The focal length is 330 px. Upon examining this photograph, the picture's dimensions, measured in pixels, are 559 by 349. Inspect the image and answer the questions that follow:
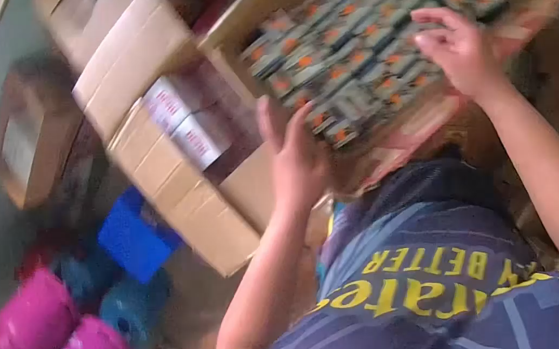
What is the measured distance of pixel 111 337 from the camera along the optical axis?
1.393m

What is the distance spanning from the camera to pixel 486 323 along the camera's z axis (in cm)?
18.5

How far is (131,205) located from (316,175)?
3.233 ft

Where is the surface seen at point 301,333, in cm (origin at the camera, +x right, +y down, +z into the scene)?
(1.1, 12.3, 23.9)

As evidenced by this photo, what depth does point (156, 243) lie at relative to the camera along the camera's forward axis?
1.219 metres

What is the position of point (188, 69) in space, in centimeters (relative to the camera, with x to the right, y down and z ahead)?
(-20.0, -21.3, 66.0)

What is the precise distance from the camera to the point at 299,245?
48.9 centimetres

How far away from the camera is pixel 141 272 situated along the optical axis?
130.8cm

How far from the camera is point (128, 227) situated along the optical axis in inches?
50.40

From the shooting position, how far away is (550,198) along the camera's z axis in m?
0.295

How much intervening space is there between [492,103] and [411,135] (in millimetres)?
169

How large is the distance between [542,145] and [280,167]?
0.364 metres

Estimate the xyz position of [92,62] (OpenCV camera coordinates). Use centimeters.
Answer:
(-46.4, -24.6, 66.9)

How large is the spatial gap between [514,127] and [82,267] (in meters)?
1.955

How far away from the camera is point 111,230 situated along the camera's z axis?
4.458ft

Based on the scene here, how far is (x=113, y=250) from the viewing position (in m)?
1.400
